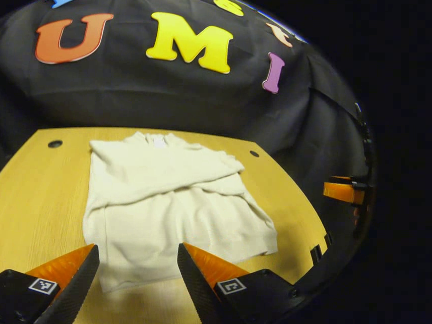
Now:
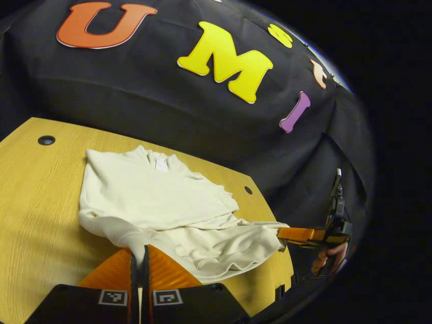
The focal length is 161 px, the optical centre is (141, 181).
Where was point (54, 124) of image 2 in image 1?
[60, 131]
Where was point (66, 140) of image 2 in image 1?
[72, 140]
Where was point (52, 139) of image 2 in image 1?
[60, 142]
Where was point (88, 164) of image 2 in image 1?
[93, 153]
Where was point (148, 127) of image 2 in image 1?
[142, 116]
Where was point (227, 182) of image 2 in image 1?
[229, 149]
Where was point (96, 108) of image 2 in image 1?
[92, 110]
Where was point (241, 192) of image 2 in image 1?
[247, 155]
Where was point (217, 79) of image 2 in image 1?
[186, 60]
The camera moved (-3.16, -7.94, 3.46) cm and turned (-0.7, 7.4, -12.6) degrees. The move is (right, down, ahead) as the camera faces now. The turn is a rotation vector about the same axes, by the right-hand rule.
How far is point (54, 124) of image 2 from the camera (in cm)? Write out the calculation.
Match in image 1: (60, 131)
Lens distortion: too large to triangulate
Estimated depth ≈ 47.6 cm
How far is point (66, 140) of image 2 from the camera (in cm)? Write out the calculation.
Match in image 1: (72, 140)
Lens distortion: too large to triangulate
Estimated depth ≈ 43.6 cm
